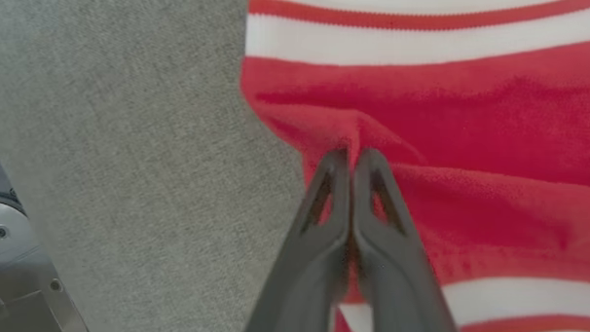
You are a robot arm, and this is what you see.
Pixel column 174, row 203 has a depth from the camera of 160mm.
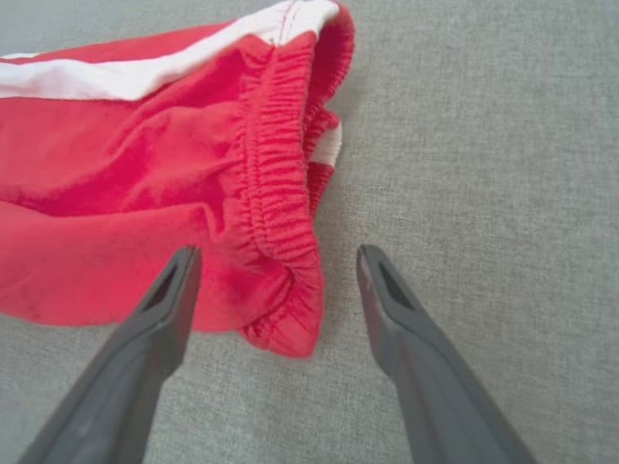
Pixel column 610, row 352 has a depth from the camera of 110mm.
